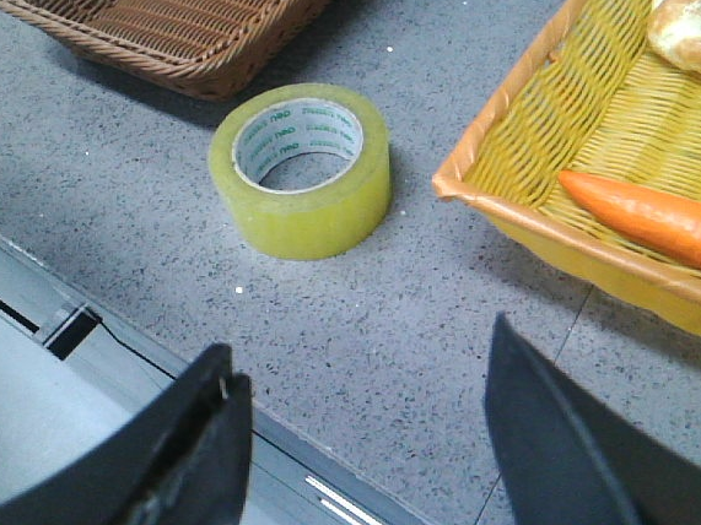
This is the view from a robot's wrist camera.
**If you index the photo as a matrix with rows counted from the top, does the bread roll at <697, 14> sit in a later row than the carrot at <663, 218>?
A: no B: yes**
A

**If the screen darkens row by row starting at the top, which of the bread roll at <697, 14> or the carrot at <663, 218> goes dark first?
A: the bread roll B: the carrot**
A

